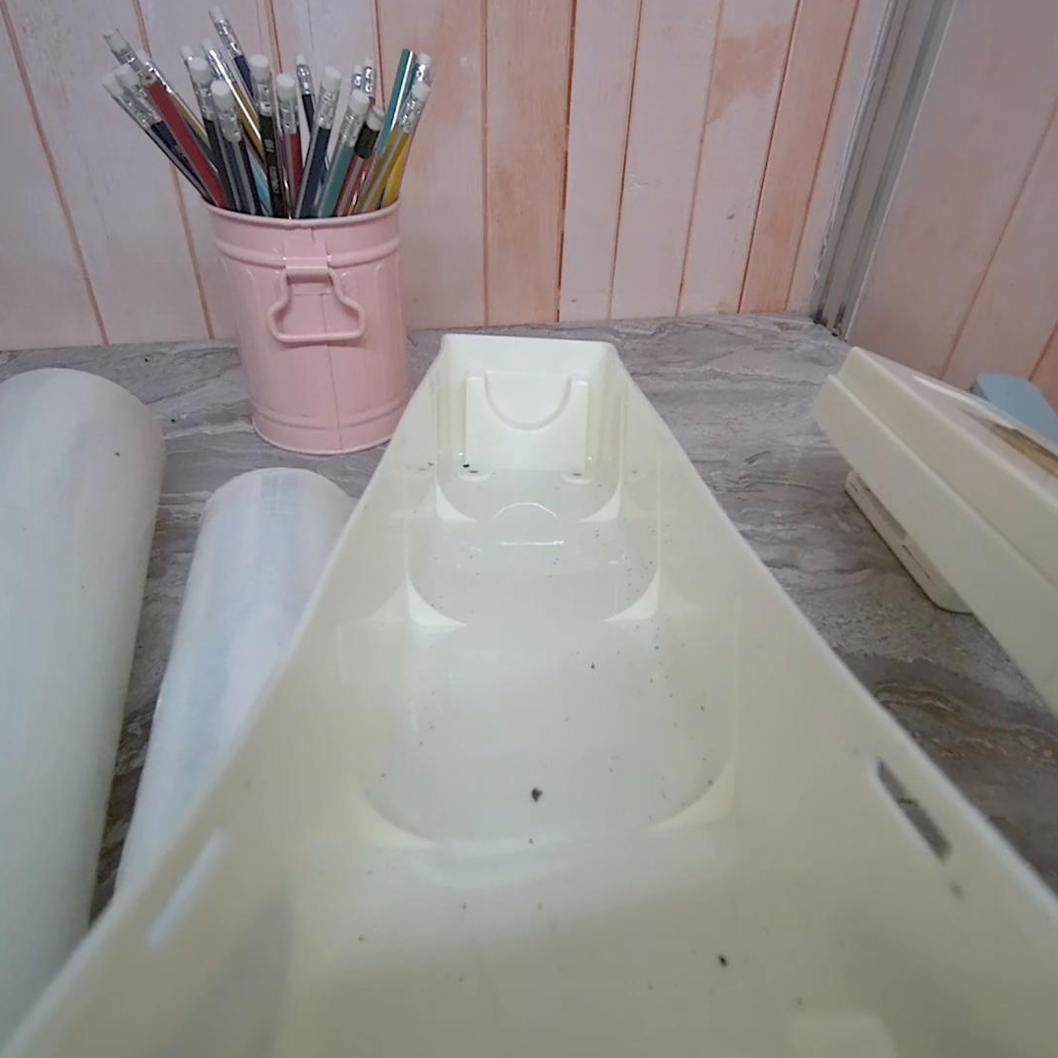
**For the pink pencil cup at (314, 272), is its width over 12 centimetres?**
Nope.

